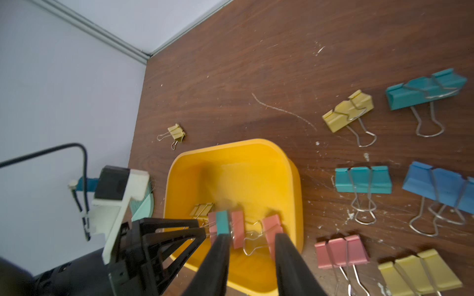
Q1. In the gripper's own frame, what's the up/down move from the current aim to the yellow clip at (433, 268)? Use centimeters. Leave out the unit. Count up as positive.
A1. -7.0

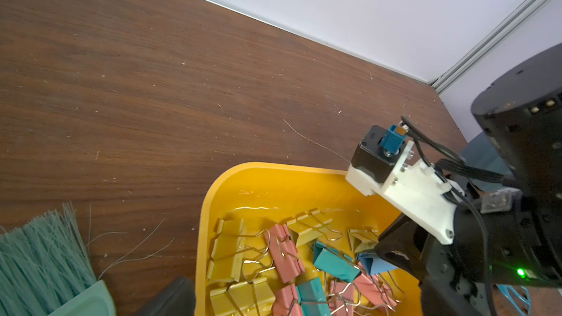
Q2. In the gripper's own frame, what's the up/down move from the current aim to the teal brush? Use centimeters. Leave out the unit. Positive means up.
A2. -7.0

